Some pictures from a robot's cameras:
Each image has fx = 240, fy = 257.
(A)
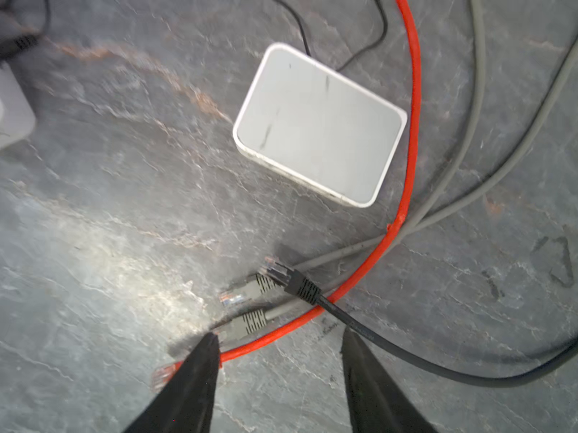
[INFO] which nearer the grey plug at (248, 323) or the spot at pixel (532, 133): grey plug at (248, 323)
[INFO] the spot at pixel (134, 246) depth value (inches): 6.5
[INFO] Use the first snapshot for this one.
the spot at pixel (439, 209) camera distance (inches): 7.8
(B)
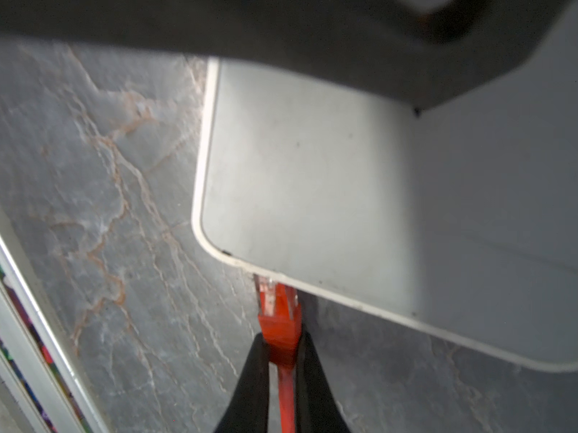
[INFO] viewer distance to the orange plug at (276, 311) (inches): 3.2
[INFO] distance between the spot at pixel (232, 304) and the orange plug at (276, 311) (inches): 1.0
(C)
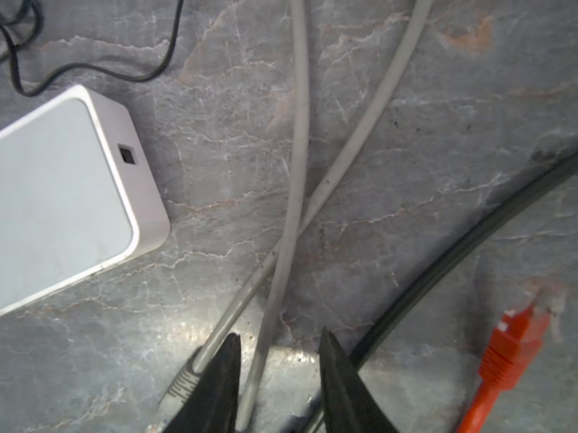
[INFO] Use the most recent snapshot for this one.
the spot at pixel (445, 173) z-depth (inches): 4.1
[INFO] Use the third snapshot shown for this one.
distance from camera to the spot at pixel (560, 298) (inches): 4.0
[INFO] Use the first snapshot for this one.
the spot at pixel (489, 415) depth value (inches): 8.4
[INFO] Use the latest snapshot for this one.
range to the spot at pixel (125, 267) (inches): 4.8
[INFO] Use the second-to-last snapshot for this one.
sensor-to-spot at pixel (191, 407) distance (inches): 4.8
